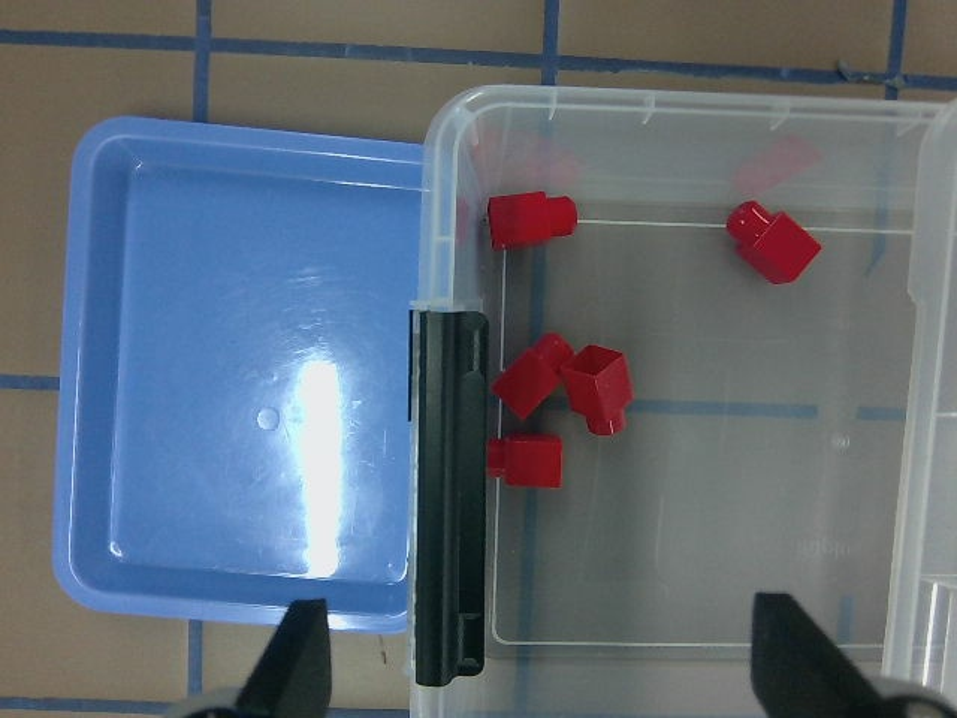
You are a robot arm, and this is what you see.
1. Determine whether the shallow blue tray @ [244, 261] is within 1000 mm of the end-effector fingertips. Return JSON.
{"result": true}
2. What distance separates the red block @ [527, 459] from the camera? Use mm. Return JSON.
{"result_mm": 457}
